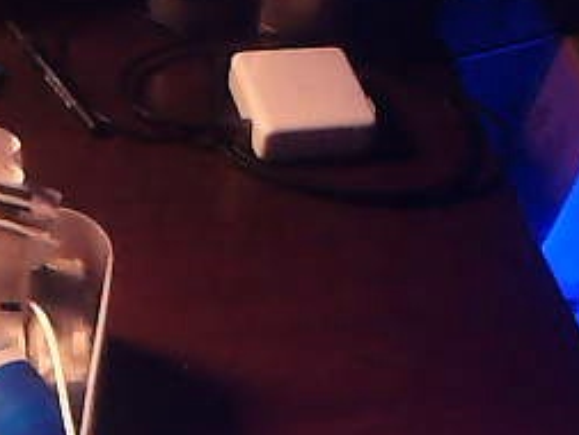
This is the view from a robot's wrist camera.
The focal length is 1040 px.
**If the arm on the image's left takes whichever of the two is further left, which does it take, the blue cap at <10, 413> or the white charger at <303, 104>?**
The blue cap

**For someone standing across from the camera and looking straight back at it, is the blue cap at <10, 413> to the right or left of the white charger?**
Right

**If the robot must push one through a tight opening, which is the safer choice, the blue cap at <10, 413> or the white charger?**
The blue cap

**If a second camera were placed far out along the first camera's view direction, facing back at it, which object would it see as closer, the blue cap at <10, 413> or the white charger?**
The white charger

**If the white charger were put where the blue cap at <10, 413> is and the blue cap at <10, 413> where the white charger is, would the blue cap at <10, 413> be moving away from the camera?**
Yes

**If a claw at its widest opening fit the blue cap at <10, 413> with no room to spare, could it pick up the white charger?**
No

